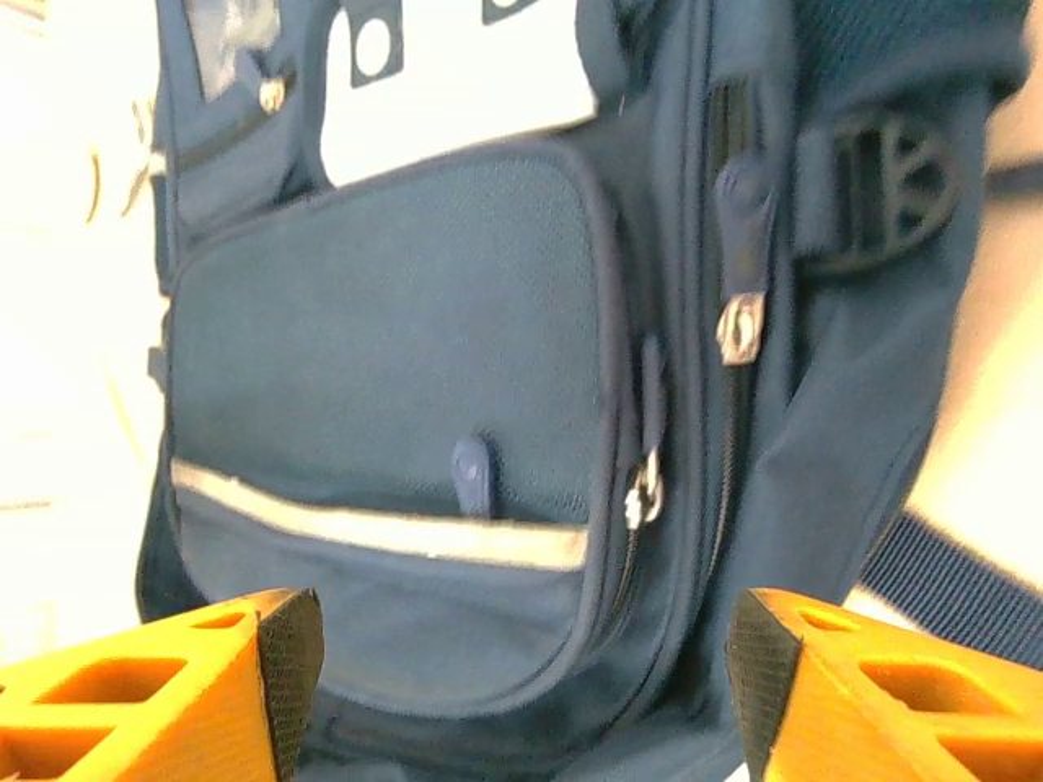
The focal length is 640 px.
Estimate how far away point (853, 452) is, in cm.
13.8
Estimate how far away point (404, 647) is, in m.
0.186
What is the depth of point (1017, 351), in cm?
14.4
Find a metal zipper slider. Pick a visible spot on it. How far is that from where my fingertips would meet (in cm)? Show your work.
Where the fingertips would meet: pixel (522, 618), depth ~ 9.4 cm
Metal zipper slider: pixel (743, 196), depth ~ 14.0 cm
Ahead = object depth - fingertip depth = 14.0 - 9.4 = 4.6 cm
Right of the fingertips ~ 4.9 cm
Down from the fingertips ~ -7.6 cm
Distance = sqrt(ahead**2 + right**2 + down**2) = sqrt(4.6**2 + 4.9**2 + (-7.6)**2) = 10.1 cm
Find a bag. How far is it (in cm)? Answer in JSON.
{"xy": [563, 375], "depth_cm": 15.5}
